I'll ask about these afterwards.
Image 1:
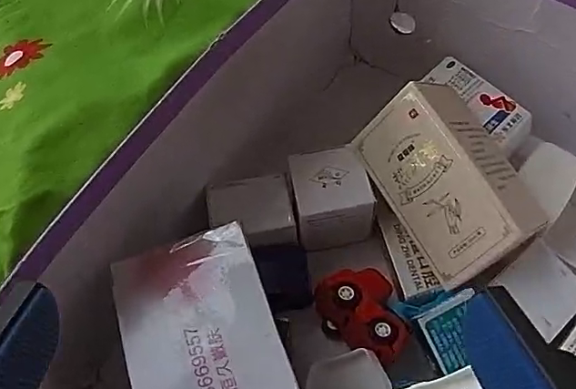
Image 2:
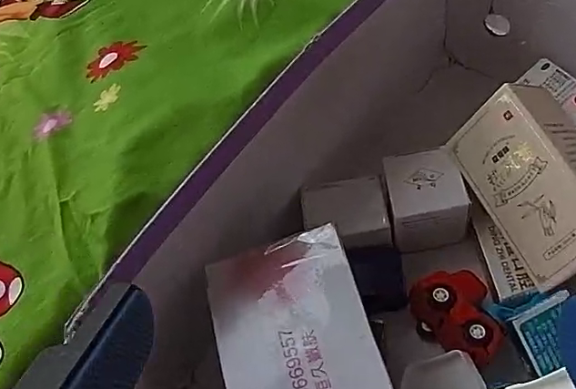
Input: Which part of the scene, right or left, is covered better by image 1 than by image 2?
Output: right
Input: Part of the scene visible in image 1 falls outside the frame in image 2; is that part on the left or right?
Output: right
